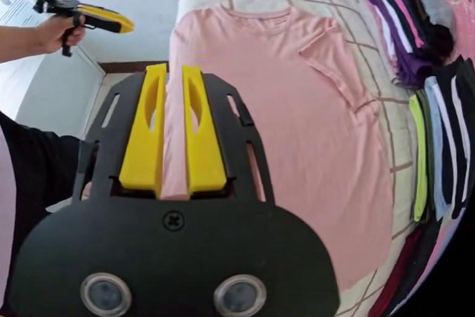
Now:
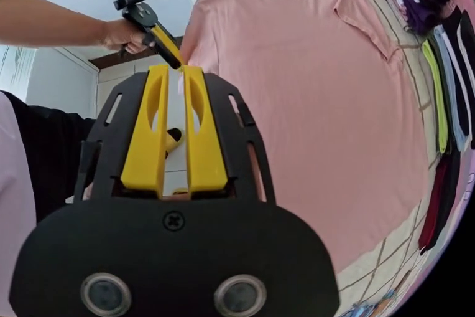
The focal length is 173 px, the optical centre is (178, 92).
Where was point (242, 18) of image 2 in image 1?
[202, 50]
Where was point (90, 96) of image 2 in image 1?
[89, 96]
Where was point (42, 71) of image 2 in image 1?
[52, 62]
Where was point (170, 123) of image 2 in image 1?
hidden
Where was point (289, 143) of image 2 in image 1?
hidden
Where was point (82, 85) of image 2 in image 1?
[85, 84]
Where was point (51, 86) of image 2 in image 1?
[57, 76]
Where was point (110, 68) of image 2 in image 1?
[115, 76]
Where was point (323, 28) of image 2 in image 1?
[280, 69]
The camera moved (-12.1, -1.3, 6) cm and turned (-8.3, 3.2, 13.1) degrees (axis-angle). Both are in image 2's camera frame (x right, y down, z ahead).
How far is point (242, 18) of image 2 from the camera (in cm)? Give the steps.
In image 1: (202, 50)
Lens distortion: too large to triangulate
Depth ≈ 30.6 cm
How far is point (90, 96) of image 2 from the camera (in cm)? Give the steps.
In image 1: (89, 96)
Lens distortion: too large to triangulate
Depth ≈ 113.3 cm
